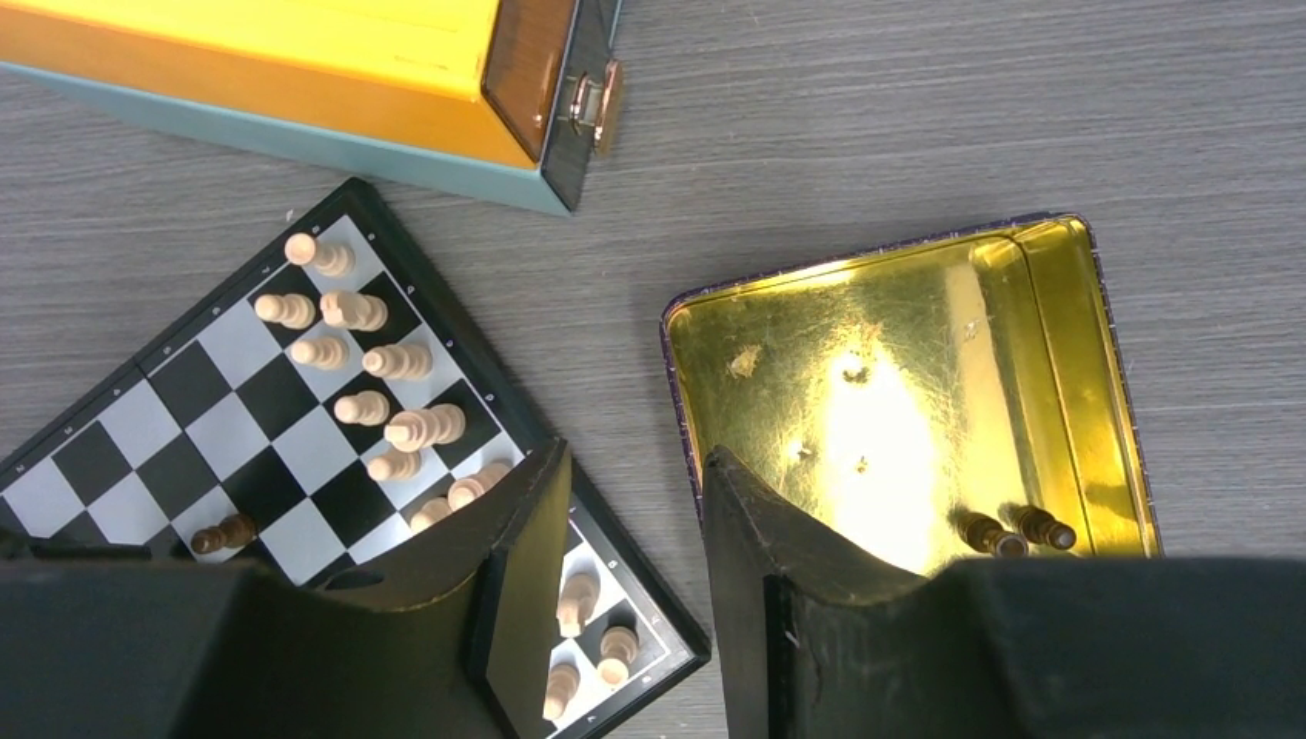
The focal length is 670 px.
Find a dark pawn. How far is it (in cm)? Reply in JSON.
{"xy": [1040, 527], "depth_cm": 28.8}
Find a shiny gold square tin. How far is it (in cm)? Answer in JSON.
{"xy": [895, 370], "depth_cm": 30.9}
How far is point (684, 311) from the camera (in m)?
0.313
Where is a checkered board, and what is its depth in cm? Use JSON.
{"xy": [205, 438], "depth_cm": 31.8}
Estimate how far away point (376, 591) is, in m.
0.068
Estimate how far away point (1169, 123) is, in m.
0.302
